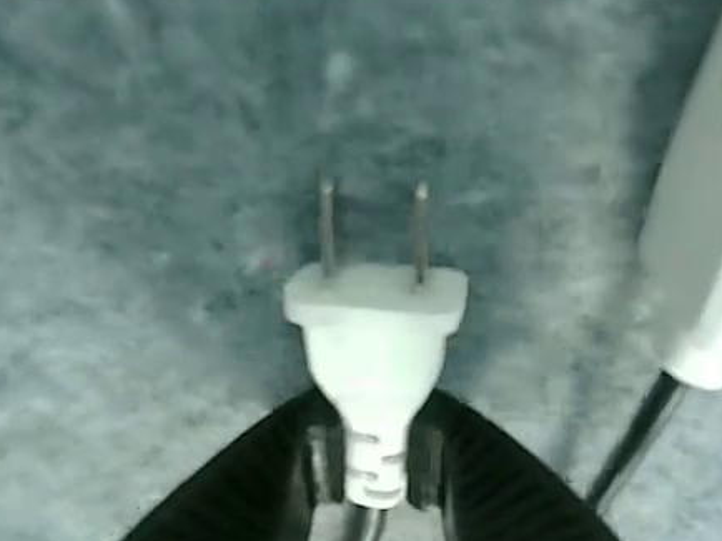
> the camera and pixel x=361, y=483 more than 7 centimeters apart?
yes
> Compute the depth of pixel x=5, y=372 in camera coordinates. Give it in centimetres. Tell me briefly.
12 centimeters from the camera.
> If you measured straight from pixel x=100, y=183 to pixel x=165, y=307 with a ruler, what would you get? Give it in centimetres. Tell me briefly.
I'd say 2 centimeters.
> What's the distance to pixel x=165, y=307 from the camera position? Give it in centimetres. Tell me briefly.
Looks like 12 centimeters.
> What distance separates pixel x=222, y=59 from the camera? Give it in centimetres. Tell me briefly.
I'd say 10 centimeters.
